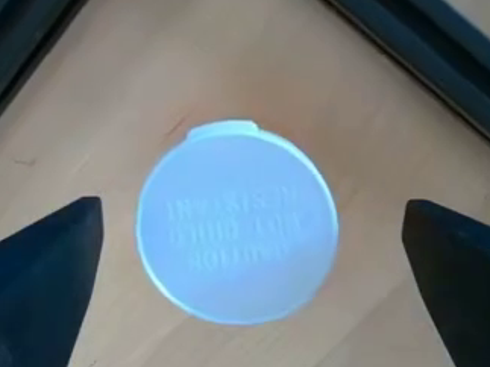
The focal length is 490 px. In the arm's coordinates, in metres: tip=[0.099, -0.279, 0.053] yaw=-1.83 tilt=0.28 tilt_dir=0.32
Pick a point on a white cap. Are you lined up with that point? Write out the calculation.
White cap: at (237, 210)
Spot straight below the gripper: (259, 214)
Gap right in the image ≈ -0.005 m
Gap up in the image ≈ 0.002 m
Image right, in the arm's axes = (cos(yaw), sin(yaw)) = (cos(-1.83), sin(-1.83)) = (-0.256, -0.967)
Image up, in the arm's axes = (-sin(yaw), cos(yaw)) = (0.967, -0.256)
Move = gap right × image right + gap up × image up = -0.005 × (-0.256, -0.967) + 0.002 × (0.967, -0.256) = (0.003, 0.004) m
Target = tip + move = (0.099, -0.279) + (0.003, 0.004) = (0.102, -0.275) m
Length of the move = √(0.003² + 0.004²) = 0.005 m
Lined up (within 0.02 m)? 0.005 < 0.02, so yes
